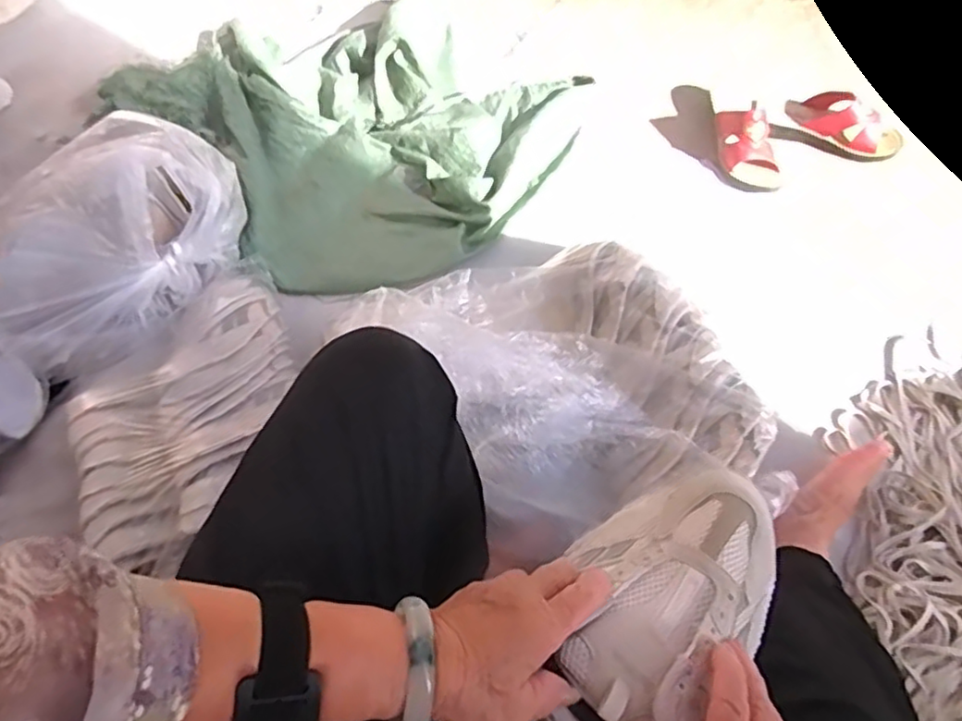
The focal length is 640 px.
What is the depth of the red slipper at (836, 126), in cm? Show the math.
Edge pixels: (788, 100), (894, 155)
Physical size across the line of sight ~ 19.9 cm
Size in the image = sqrt((894 - 788)**2 + (155 - 100)**2) = 119 px
Depth = focal length * physical size / size in the image = 640 * 19.9 / 119 = 107.0 cm
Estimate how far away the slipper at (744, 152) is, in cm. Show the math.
Edge pixels: (752, 101), (774, 191)
Physical size across the line of sight ~ 15.1 cm
Size in the image = sqrt((774 - 752)**2 + (191 - 101)**2) = 93 px
Depth = focal length * physical size / size in the image = 640 * 15.1 / 93 = 103.9 cm
